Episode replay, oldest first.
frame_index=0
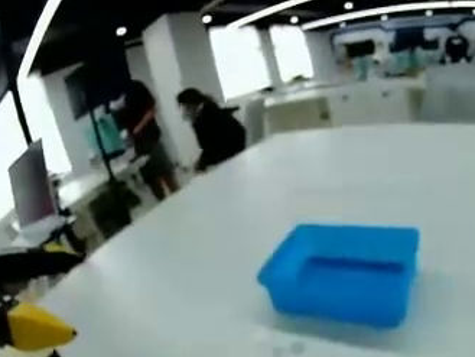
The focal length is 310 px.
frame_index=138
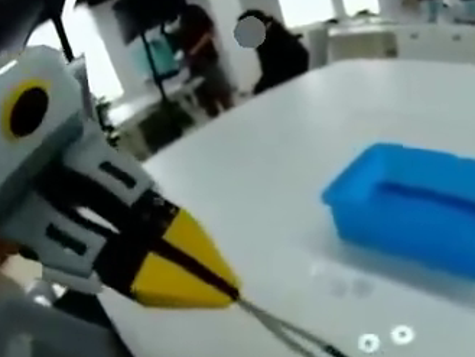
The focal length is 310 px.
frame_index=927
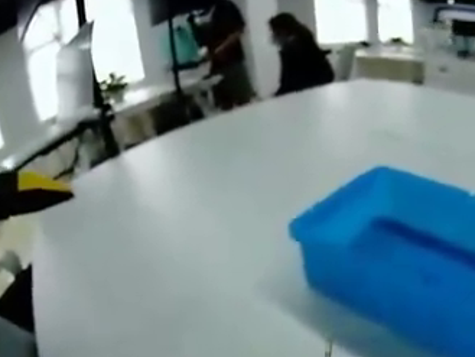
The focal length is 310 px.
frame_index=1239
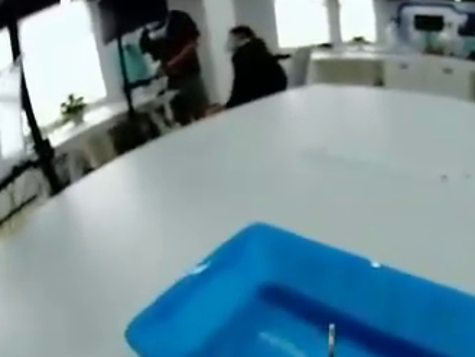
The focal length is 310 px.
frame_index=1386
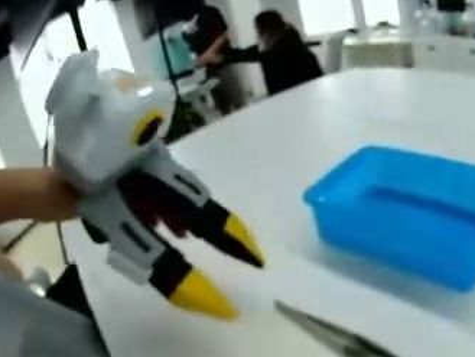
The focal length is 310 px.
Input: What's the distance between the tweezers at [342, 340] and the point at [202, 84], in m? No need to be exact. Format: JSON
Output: {"value_m": 2.4}
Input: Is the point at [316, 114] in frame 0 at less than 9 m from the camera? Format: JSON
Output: {"value": true}
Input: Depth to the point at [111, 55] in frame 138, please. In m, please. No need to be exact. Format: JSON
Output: {"value_m": 4.0}
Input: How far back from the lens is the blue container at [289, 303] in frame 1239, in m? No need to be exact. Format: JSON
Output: {"value_m": 0.2}
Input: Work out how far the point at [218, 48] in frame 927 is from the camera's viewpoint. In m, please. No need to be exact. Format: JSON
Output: {"value_m": 2.3}
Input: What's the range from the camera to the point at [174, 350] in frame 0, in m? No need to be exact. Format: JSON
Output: {"value_m": 0.3}
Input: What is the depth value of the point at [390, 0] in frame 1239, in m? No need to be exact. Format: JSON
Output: {"value_m": 4.8}
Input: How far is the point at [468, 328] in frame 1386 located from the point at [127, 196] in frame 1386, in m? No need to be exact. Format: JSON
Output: {"value_m": 0.3}
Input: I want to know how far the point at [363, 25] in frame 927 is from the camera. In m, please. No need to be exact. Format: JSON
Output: {"value_m": 5.0}
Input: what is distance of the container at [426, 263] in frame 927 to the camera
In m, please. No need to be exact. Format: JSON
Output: {"value_m": 0.2}
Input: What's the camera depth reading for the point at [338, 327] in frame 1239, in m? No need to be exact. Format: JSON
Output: {"value_m": 0.2}
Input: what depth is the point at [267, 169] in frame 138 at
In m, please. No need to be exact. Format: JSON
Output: {"value_m": 0.5}
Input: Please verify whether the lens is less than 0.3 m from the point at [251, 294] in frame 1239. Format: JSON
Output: {"value": true}
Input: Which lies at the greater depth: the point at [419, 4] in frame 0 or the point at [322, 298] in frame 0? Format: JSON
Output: {"value": "point at [419, 4] in frame 0"}
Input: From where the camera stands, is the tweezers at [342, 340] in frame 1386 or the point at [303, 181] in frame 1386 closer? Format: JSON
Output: {"value": "tweezers at [342, 340] in frame 1386"}
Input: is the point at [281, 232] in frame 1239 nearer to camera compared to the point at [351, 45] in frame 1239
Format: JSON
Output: {"value": true}
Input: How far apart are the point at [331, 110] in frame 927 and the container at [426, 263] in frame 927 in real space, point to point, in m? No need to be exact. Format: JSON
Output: {"value_m": 0.5}
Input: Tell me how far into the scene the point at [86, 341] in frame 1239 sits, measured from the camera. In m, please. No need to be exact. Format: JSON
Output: {"value_m": 0.2}
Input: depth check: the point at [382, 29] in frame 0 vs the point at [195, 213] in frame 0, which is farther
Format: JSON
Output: {"value": "point at [382, 29] in frame 0"}
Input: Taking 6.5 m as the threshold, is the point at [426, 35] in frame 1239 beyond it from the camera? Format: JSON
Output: {"value": false}
